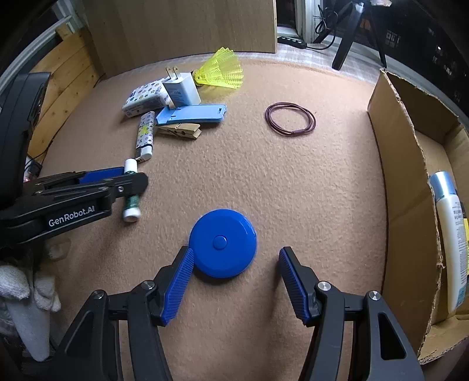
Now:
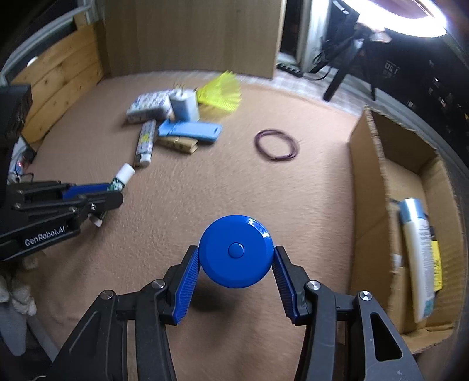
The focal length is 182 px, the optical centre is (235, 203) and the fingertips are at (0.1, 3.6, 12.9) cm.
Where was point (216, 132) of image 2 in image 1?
[220, 112]
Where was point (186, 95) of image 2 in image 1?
[181, 78]
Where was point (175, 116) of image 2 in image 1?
[174, 103]
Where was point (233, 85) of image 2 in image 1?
[233, 62]
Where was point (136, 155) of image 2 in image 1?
[137, 149]
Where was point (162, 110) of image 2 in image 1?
[159, 99]
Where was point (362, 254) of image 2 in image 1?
[399, 239]
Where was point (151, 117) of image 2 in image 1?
[149, 107]
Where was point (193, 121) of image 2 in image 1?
[194, 104]
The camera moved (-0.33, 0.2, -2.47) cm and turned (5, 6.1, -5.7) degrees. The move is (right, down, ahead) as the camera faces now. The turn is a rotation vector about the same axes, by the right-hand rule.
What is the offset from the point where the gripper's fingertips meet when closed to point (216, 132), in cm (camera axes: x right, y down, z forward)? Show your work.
Same point in image 1: (220, 112)
Lens distortion: small
With the camera's turn undone = (220, 112) rotated by (-5, -6.1, 5.7) degrees = (209, 128)
Disparity in x = 209 - 216 = -7 px, too small to triangulate
Estimated depth: about 21.2 cm
Right of the camera: about -2.4 cm
Down from the camera: about -8.9 cm
Offset = (right, down, depth) - fingertips = (-2.4, -8.9, 21.2) - (0.1, 3.6, 12.9) = (-2.5, -12.5, 8.3) cm
Would the fingertips close on that exact spot? no
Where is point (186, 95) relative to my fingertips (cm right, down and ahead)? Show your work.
Same point in image 1: (181, 78)
Lens distortion: large, but it mostly cancels out here
With the camera's turn undone = (181, 78) rotated by (-5, -6.1, 5.7) degrees = (175, 91)
Disparity in x = 175 - 186 = -11 px
Pixels from centre = 175 - 235 = -60 px
Depth = (focal length * move right - pixels from centre * move ahead) / disparity = (182 * (-0.33) - (-60) * (-2.47)) / (-11) = (-60.06 - 148.2) / (-11) = -208.26 / (-11) = 18.9 cm
Right of the camera: about -6.0 cm
Down from the camera: about -13.3 cm
Offset = (right, down, depth) - fingertips = (-6.0, -13.3, 18.9) - (0.1, 3.6, 12.9) = (-6.1, -16.9, 6.0) cm
Would the fingertips close on that exact spot? no
